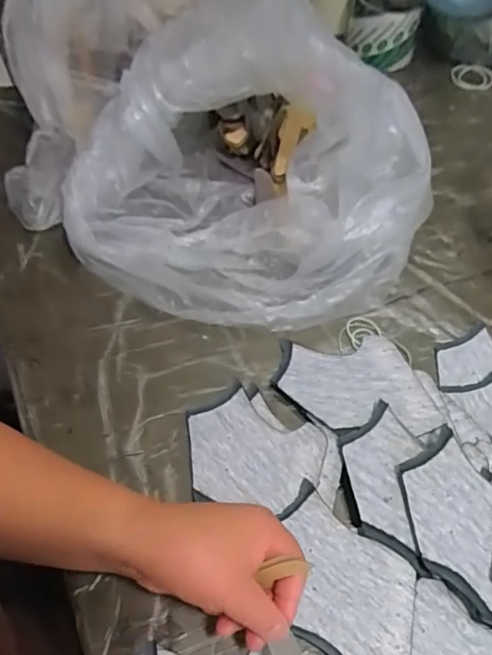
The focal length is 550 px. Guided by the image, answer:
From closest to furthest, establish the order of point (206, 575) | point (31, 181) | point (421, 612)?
point (206, 575)
point (421, 612)
point (31, 181)

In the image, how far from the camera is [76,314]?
1.640 ft

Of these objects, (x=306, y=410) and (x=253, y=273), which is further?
(x=253, y=273)

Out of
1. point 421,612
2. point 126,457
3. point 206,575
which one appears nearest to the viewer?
point 206,575

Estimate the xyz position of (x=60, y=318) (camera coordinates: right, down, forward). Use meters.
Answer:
(-0.157, 0.003, 0.499)

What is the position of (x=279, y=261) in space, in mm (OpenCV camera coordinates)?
(32, -48, 523)

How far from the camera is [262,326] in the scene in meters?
0.471

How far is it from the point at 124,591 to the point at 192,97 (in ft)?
1.406

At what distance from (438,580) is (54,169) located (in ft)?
1.656

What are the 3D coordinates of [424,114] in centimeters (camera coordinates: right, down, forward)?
(20.5, -22.2, 68.5)

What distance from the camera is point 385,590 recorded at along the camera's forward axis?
342 mm

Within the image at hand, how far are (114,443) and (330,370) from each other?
0.188m

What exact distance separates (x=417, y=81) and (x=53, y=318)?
507 millimetres

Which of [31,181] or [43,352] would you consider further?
[31,181]

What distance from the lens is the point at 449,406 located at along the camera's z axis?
437 mm

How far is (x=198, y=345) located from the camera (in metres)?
0.487

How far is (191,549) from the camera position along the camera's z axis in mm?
291

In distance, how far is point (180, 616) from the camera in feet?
1.116

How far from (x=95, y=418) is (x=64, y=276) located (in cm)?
14.8

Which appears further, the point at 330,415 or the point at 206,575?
the point at 330,415

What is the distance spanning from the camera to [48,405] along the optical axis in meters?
0.449

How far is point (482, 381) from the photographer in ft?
1.505

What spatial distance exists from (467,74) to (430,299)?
340 millimetres
